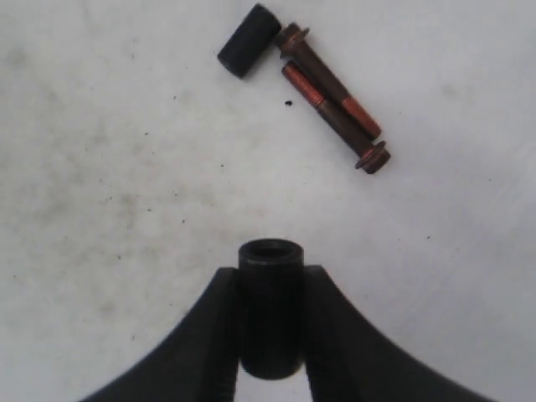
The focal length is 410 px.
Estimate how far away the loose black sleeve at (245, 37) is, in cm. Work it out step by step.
Actual size ≈ 1.8 cm
Edges: (235, 30), (263, 51)
Size in the image = √((263 − 235)² + (51 − 30)²) = 35 px
Depth = focal length × actual size ÷ size in the image = 410 × 1.8 ÷ 35 = 21.1 cm
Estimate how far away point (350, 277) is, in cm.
23.7
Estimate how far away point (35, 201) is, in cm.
23.2
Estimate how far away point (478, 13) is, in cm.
22.3
